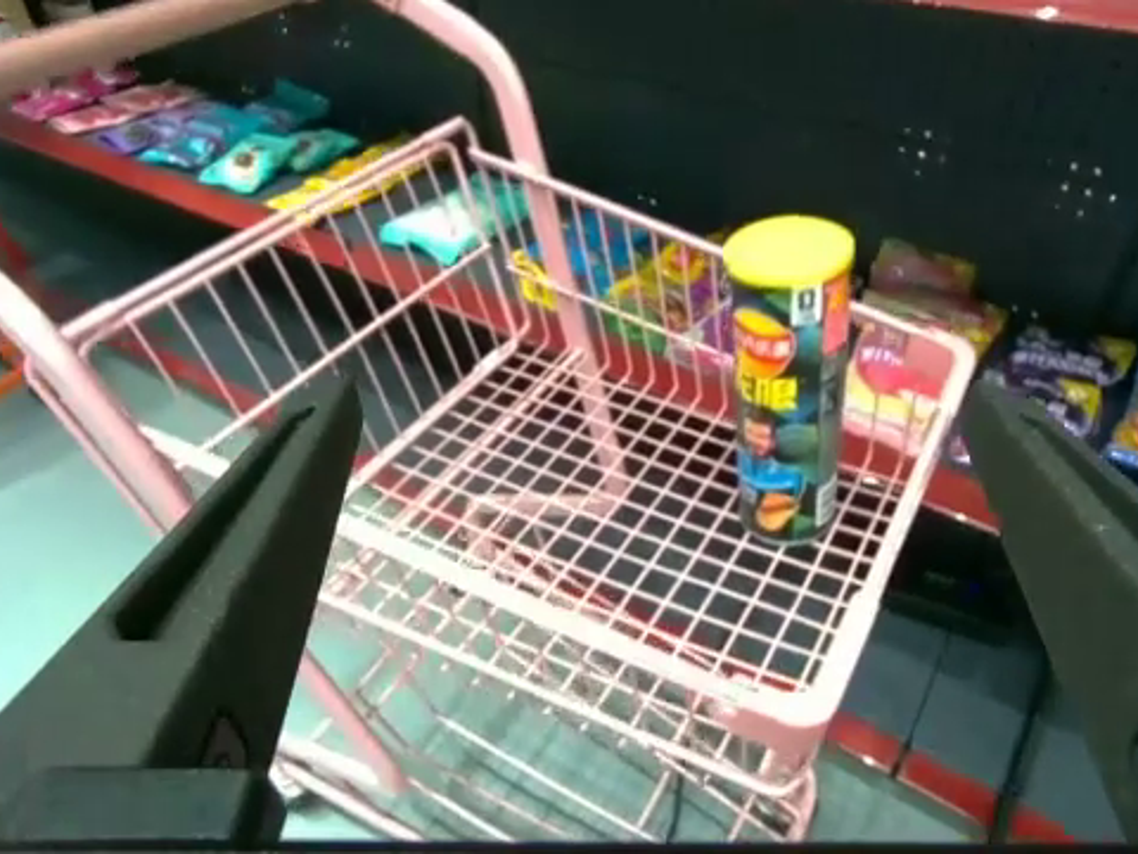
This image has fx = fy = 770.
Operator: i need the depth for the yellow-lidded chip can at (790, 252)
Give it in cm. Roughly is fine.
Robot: It's about 42 cm away.
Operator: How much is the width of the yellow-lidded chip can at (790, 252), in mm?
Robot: Probably around 61 mm.
